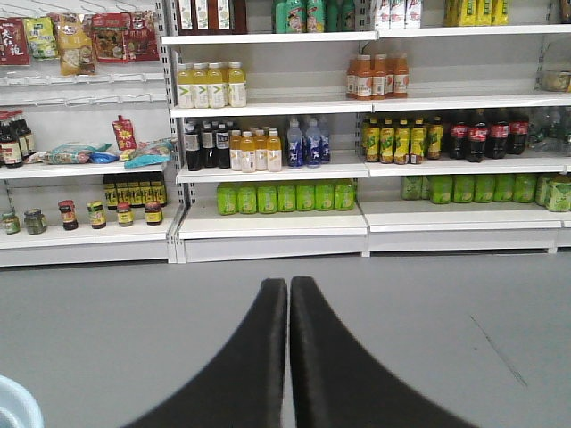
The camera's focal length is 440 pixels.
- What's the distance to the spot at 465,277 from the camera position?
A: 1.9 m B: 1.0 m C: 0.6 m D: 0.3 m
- A
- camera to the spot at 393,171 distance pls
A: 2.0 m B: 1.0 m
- A
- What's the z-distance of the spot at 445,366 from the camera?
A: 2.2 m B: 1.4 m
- B
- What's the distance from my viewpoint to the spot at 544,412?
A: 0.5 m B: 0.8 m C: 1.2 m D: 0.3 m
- C
